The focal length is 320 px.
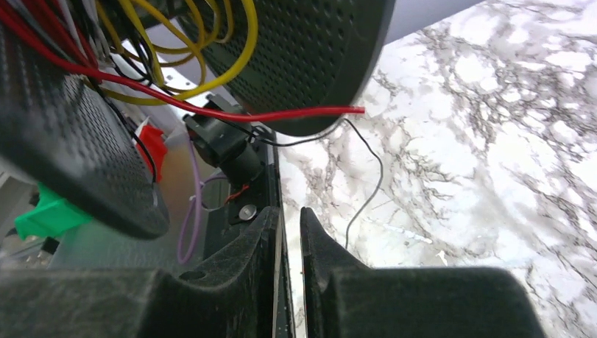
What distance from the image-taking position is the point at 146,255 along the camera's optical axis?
20.98 inches

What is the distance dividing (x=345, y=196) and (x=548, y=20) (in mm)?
453

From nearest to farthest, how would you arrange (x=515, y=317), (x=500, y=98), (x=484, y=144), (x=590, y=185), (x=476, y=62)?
(x=515, y=317), (x=590, y=185), (x=484, y=144), (x=500, y=98), (x=476, y=62)

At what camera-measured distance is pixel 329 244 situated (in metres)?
0.10

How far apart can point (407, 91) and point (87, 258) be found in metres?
0.66

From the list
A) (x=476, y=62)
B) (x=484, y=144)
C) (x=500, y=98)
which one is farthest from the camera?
(x=476, y=62)

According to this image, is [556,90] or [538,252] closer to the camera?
[538,252]

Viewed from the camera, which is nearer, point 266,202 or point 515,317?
point 515,317

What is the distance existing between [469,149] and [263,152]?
1.098 ft

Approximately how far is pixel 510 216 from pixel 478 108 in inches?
7.27

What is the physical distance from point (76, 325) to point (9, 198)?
2.76 m

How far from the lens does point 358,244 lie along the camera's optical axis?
388mm

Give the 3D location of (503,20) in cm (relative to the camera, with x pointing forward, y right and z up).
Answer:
(56.7, 36.8, 26.6)

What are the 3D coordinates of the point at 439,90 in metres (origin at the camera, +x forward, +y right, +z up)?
(0.511, 0.228, 0.125)

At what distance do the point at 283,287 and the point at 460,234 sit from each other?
212 millimetres

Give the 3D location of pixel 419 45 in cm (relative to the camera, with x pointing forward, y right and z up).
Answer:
(62.2, 23.8, 24.2)

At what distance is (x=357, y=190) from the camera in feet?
1.46

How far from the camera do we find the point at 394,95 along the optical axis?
552 millimetres

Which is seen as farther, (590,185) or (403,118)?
(403,118)

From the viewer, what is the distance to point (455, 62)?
0.54m

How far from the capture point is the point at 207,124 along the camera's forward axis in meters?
0.46

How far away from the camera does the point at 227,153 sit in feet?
1.56

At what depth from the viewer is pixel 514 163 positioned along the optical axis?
373mm
